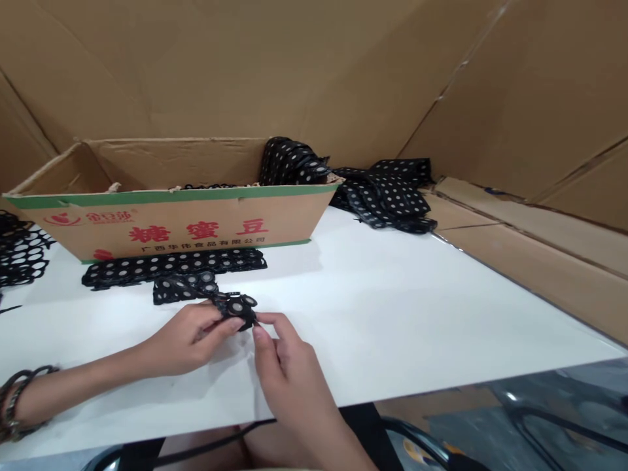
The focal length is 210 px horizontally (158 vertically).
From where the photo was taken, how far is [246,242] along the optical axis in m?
0.334

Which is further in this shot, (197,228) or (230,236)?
(230,236)

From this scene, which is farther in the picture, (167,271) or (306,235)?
(306,235)

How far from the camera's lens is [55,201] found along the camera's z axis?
14.4 centimetres

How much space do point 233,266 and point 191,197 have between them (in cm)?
16.3

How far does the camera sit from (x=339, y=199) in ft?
1.844

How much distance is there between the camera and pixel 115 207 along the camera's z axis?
0.597 ft

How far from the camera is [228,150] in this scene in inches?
16.99

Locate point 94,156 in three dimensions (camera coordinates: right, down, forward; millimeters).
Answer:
(-436, -222, 298)

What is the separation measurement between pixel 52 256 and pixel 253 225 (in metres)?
0.360

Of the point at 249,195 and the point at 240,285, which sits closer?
the point at 249,195

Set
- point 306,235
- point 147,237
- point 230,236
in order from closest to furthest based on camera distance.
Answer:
point 147,237 → point 230,236 → point 306,235

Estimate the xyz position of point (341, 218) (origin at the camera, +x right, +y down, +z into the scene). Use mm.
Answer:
(54, -53, 528)

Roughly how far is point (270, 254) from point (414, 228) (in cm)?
31.0

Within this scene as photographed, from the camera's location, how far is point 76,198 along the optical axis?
0.153 meters

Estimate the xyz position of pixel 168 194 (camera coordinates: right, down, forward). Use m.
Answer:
(-0.164, -0.065, 0.201)

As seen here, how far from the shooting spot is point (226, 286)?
0.284 meters

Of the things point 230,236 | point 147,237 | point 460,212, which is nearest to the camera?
point 147,237

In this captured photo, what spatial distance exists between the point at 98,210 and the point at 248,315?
9.45 inches

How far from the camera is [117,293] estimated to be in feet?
0.714

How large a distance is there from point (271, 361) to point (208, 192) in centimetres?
23.7

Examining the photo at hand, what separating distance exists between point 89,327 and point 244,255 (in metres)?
0.244

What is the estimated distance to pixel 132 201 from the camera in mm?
186
